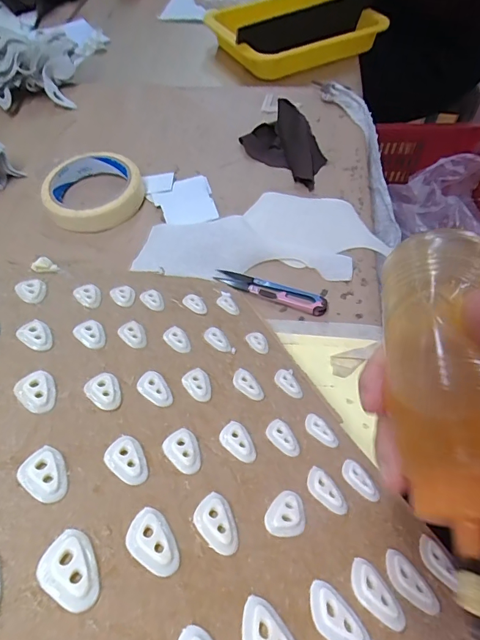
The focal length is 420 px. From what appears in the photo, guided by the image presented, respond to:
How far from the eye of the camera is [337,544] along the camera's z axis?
18.1 cm

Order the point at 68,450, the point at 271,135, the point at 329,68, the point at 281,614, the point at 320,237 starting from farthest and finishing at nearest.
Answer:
the point at 329,68
the point at 271,135
the point at 320,237
the point at 68,450
the point at 281,614

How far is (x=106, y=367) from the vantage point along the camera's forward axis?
0.228 m

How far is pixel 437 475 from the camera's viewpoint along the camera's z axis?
0.138 metres

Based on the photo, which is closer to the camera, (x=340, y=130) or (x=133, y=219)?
(x=133, y=219)

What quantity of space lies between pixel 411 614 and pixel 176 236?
12.78 inches

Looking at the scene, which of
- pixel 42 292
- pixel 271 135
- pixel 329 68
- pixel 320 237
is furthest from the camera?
pixel 329 68

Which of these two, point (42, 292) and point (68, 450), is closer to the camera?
point (68, 450)

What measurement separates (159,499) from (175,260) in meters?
0.243

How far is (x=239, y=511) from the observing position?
0.179 m

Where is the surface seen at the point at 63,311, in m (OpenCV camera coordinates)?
(-0.108, -0.005, 0.256)

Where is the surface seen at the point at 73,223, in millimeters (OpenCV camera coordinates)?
(-162, -94, 404)

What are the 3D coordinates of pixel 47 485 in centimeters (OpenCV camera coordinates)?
(-7.3, 6.2, 16.0)

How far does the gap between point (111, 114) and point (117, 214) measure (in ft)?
0.642

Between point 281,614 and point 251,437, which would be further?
point 251,437

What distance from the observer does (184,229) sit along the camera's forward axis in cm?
40.1

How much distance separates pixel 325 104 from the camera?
0.521m

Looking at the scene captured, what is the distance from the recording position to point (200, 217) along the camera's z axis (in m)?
0.409

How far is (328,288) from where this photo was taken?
1.219 ft

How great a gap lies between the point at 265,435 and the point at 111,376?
0.288 ft

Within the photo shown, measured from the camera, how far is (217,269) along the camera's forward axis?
38.1 cm

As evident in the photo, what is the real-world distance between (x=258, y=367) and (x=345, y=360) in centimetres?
8.6

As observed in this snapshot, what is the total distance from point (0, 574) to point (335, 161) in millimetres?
459
